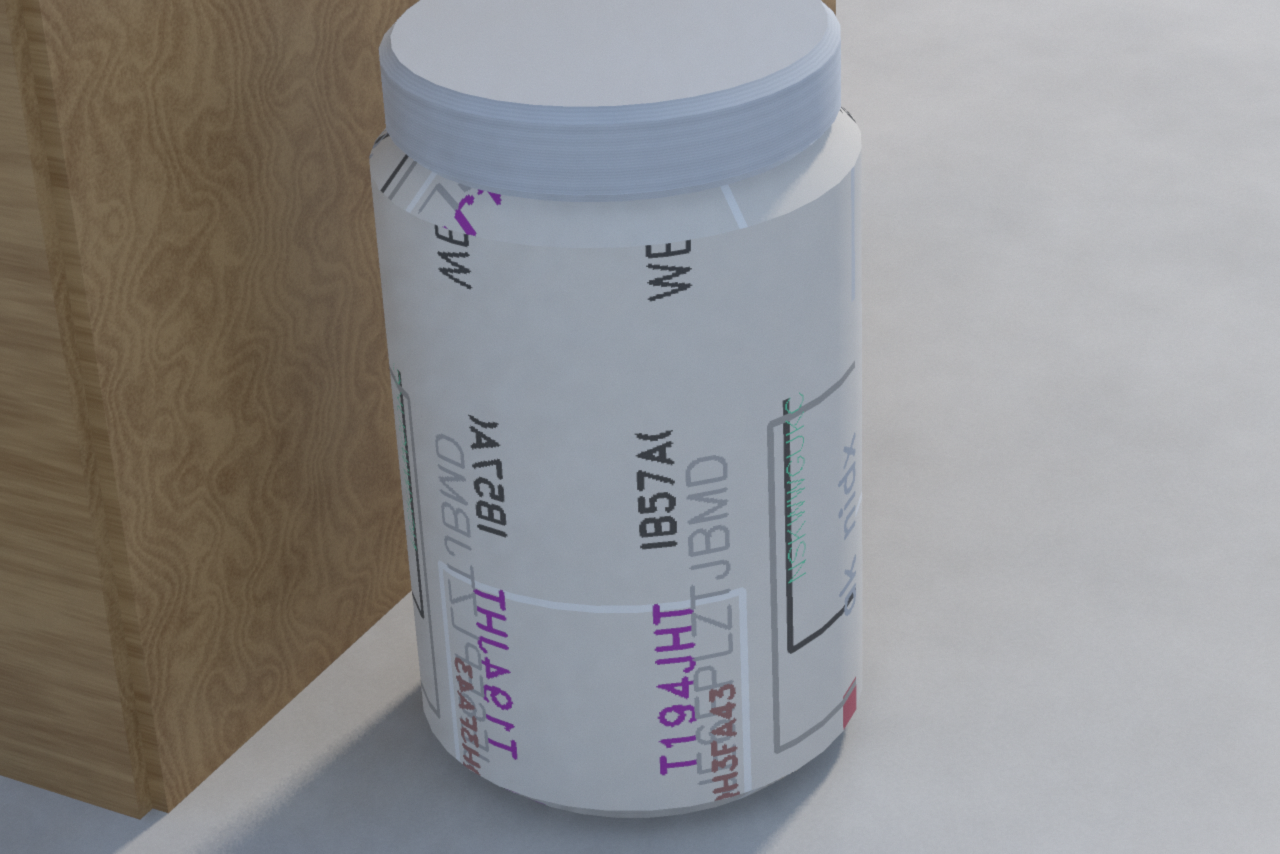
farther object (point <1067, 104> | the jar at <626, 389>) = Point <1067, 104>.
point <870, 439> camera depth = 55.0 cm.
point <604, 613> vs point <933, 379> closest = Point <604, 613>.
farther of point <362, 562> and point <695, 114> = Point <362, 562>.
